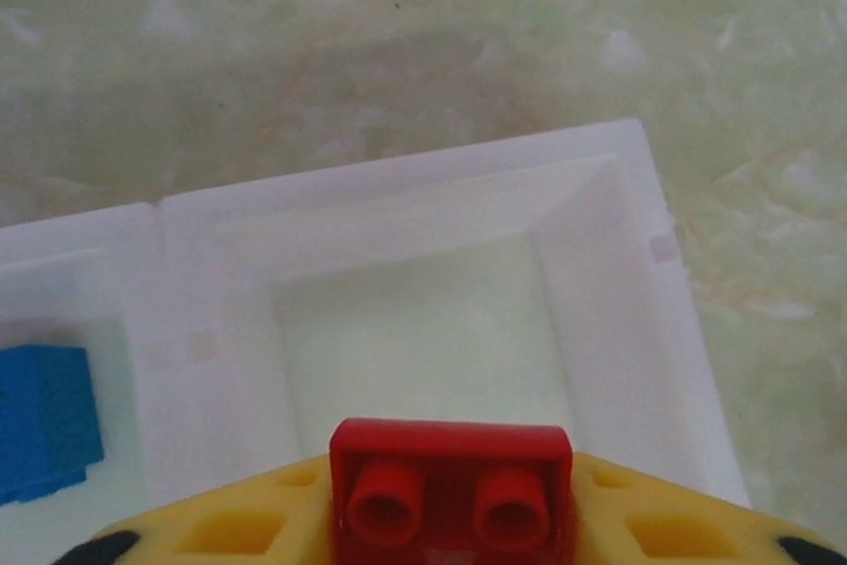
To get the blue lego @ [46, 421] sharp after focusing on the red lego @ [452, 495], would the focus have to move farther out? Yes.
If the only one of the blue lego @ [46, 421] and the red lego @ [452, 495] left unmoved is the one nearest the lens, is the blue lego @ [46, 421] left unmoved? No.
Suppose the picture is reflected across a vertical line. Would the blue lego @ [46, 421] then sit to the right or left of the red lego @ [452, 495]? Right.
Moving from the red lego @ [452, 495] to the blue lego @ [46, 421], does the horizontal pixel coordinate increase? No.
